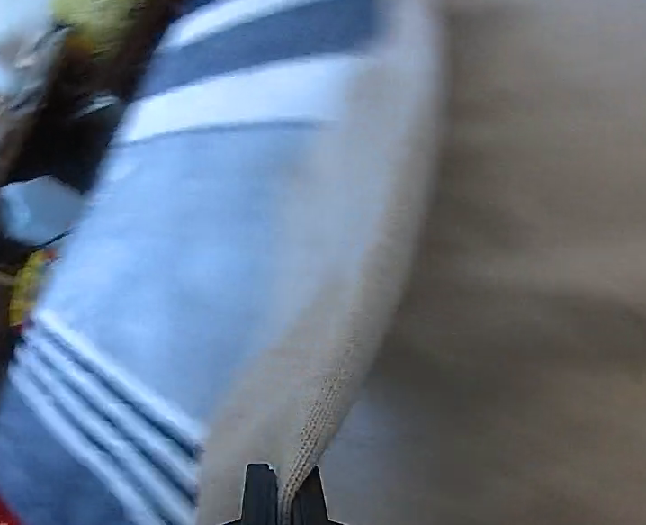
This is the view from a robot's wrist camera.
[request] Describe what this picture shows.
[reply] A blurry close-up shows a dark gripper grasping a beige cloth, with blue and white striped fabric on the left and some clutter behind it.
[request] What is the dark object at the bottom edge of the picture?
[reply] It is the pair of jaws of a gripper.
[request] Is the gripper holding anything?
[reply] Yes, it is pinching the edge of a piece of fabric.
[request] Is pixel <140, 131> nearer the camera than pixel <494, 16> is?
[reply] no
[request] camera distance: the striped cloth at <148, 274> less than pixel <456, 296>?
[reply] no
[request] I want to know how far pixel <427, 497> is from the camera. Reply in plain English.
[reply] I'd say 22.1 cm.
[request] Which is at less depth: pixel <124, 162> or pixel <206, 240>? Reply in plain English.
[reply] Pixel <206, 240> sits closer.
